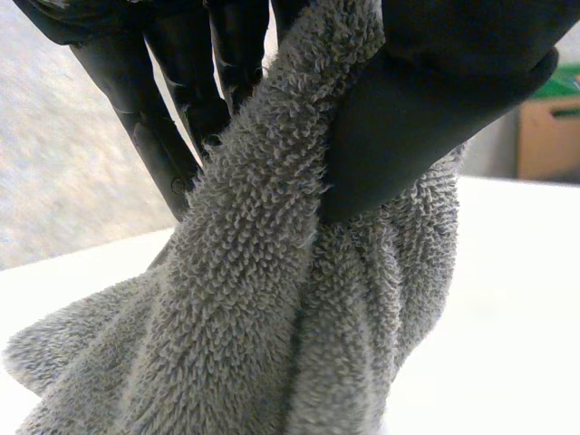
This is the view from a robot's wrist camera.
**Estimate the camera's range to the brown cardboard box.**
around 1341 mm

